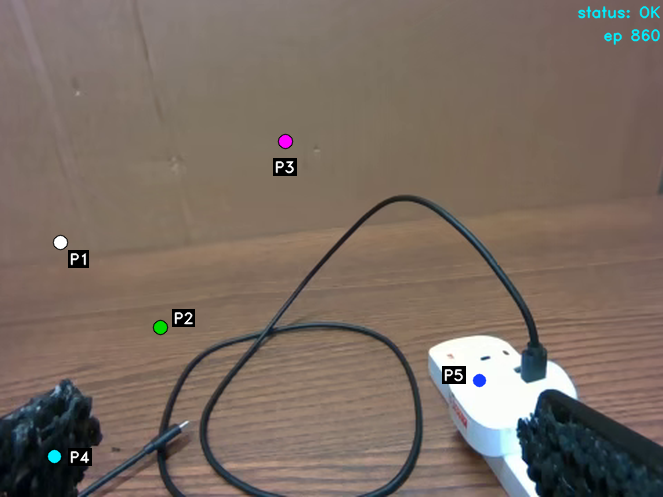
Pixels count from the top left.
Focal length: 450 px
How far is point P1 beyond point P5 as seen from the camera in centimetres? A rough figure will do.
36cm
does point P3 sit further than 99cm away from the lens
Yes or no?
no
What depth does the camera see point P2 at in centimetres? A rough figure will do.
46cm
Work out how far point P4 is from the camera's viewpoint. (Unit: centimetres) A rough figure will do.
8cm
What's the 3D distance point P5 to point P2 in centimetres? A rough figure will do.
32cm
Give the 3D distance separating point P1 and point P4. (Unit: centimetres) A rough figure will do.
65cm
